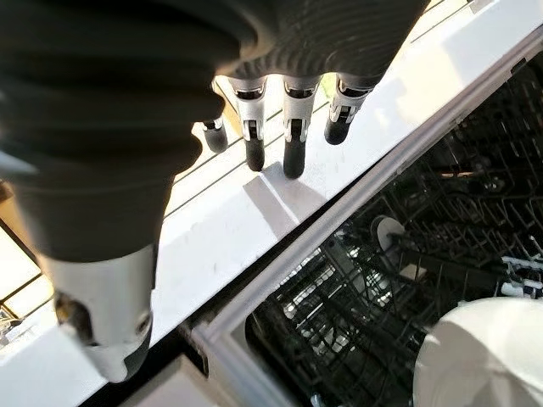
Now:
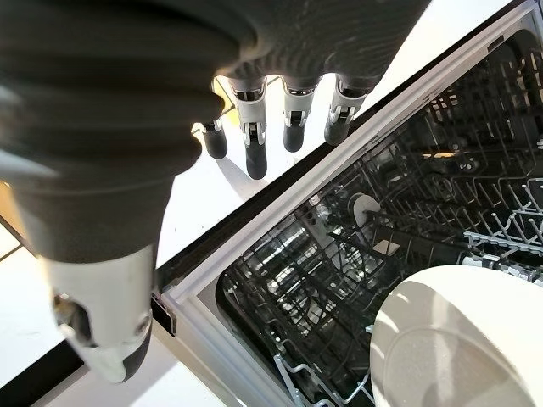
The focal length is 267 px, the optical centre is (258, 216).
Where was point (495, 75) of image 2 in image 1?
[518, 95]
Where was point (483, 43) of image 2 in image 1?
[506, 66]
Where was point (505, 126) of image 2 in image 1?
[530, 145]
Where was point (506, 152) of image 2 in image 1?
[533, 171]
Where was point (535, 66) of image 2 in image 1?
out of view
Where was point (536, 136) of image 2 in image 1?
out of view
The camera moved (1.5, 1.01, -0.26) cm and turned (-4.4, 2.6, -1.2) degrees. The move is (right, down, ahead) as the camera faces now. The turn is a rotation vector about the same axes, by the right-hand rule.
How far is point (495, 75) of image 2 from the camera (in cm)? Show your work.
In image 1: (518, 95)
Lens distortion: small
Without the rotation = (518, 95) rotated by (4.4, -2.6, 1.2) degrees = (507, 81)
Shift in x = 507 - 495 = 12 px
Pixels from centre = 507 - 258 = 249 px
Depth = (focal length × move right - pixels from centre × move ahead) / shift = (267 × 1.5 - 249 × (-0.26)) / 12 = (400.5 - (-64.74)) / 12 = 465.24 / 12 = 38.8 cm
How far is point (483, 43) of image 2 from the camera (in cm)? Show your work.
In image 1: (506, 66)
Lens distortion: small
Without the rotation = (506, 66) rotated by (4.4, -2.6, 1.2) degrees = (498, 50)
Shift in x = 498 - 483 = 15 px
Pixels from centre = 498 - 258 = 240 px
Depth = (focal length × move right - pixels from centre × move ahead) / shift = (267 × 1.5 - 240 × (-0.26)) / 15 = (400.5 - (-62.4)) / 15 = 462.9 / 15 = 30.9 cm
